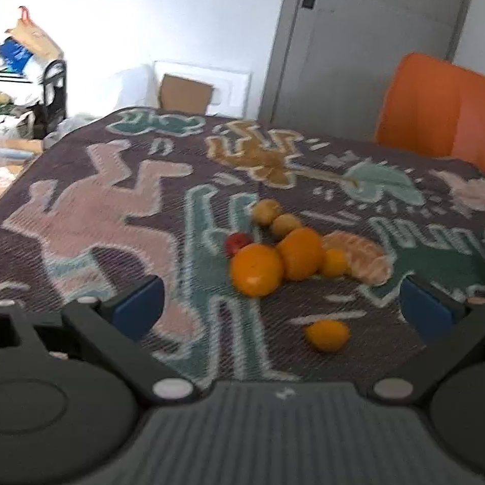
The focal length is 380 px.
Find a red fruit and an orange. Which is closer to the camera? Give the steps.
Red fruit: pixel (236, 240), depth: about 29.8 cm
Orange: pixel (256, 268), depth: about 26.5 cm
Comparison: 26.5 < 29.8
Closer to the camera: orange
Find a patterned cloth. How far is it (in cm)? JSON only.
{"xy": [140, 192], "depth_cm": 35.6}
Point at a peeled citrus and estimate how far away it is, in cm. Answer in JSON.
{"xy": [334, 263], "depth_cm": 30.3}
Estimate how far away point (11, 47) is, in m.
1.342
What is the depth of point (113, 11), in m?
1.519
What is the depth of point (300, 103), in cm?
180.6
